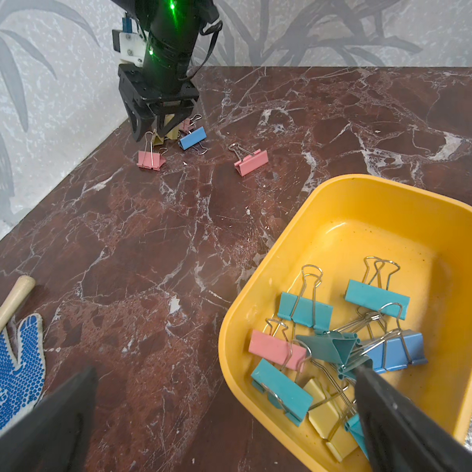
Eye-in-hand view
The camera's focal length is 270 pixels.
> How far forward, along the gripper's axis, is the box seen at column 420, row 228 from the tips of the jaws (centimetres)? Return JSON.
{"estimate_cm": 18.8}
> Which way is the box seen at column 420, row 228 from the gripper, left or right? Return JSON.
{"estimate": "right"}
